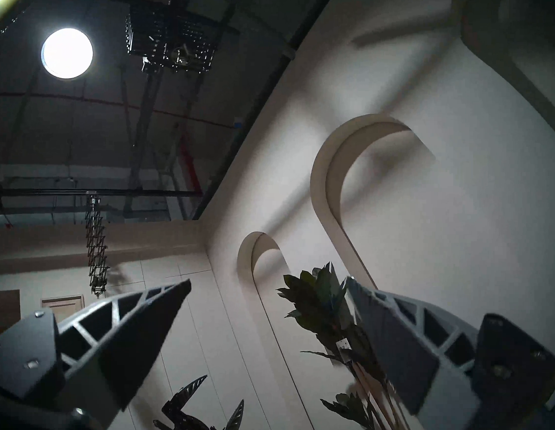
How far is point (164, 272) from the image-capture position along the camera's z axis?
8.376 ft

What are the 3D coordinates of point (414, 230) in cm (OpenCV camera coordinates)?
(81.4, 9.1, 138.8)

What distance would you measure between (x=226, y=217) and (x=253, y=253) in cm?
50.9

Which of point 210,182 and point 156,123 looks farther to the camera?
point 156,123

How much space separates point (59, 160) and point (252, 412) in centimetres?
476.0

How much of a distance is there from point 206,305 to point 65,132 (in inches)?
136.02

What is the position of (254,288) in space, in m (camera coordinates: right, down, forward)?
(-0.244, 0.796, 2.564)

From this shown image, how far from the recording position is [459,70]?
99.6cm

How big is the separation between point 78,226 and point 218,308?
5.876ft

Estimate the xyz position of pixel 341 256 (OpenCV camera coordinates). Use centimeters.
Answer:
(42.1, 27.2, 156.9)

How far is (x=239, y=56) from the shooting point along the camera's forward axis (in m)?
3.107

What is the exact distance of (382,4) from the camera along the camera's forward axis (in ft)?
4.117

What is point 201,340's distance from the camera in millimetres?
2327

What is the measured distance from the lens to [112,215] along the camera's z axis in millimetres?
4545

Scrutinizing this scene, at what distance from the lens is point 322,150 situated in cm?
170.7

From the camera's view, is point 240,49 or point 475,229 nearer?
point 475,229

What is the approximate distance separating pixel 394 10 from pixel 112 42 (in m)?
3.157

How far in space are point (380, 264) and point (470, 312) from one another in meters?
0.581

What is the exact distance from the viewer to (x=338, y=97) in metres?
1.553

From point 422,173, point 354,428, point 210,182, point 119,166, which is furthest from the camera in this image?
point 119,166

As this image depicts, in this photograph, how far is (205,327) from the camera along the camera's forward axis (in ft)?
7.979

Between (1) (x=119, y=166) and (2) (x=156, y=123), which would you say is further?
(1) (x=119, y=166)

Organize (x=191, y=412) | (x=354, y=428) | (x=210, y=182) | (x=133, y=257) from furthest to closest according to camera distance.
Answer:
(x=210, y=182) > (x=133, y=257) > (x=191, y=412) > (x=354, y=428)
